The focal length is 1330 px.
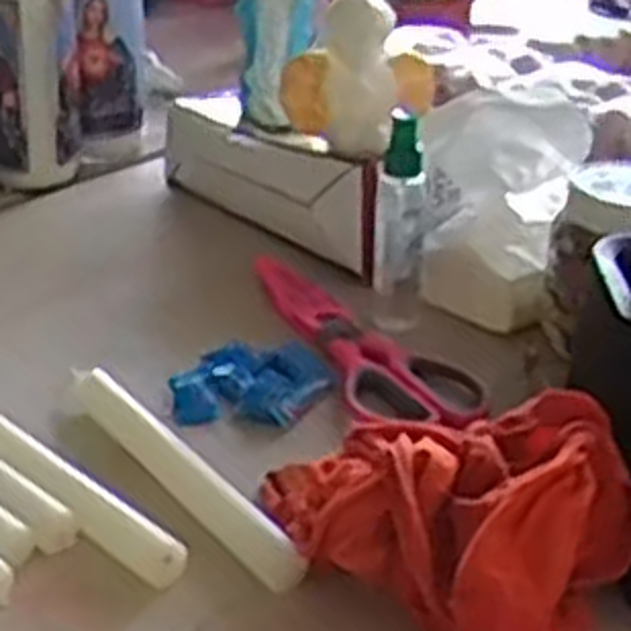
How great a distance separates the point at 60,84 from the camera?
3.354 ft

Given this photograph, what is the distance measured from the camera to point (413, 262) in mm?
827

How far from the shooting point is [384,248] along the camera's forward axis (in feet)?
2.715

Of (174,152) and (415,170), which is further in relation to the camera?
(174,152)

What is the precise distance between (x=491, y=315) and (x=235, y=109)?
0.920ft

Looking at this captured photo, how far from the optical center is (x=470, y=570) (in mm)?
529

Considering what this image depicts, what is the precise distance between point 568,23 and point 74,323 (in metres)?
1.037

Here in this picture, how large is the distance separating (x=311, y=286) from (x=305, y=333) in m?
0.048

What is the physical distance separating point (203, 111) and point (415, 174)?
279 mm

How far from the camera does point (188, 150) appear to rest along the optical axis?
39.21 inches

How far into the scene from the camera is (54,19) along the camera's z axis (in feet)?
3.268

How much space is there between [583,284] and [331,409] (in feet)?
0.554

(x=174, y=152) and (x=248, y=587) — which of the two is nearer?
(x=248, y=587)

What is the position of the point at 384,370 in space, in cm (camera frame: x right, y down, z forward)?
(3.9, 3.1, 76.5)

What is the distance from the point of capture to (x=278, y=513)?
642 mm

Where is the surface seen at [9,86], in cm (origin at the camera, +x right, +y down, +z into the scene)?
(-23.1, -17.3, 99.0)

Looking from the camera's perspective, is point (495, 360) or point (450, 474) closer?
point (450, 474)

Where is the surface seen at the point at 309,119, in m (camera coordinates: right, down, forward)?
(-0.004, -0.139, 0.945)

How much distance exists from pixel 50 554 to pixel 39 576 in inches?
0.57

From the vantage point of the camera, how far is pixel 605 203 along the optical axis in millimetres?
766

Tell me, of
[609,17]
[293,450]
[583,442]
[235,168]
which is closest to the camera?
[583,442]

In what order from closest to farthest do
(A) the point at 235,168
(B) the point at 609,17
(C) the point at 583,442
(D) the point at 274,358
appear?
(C) the point at 583,442
(D) the point at 274,358
(A) the point at 235,168
(B) the point at 609,17

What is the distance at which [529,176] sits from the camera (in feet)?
2.917
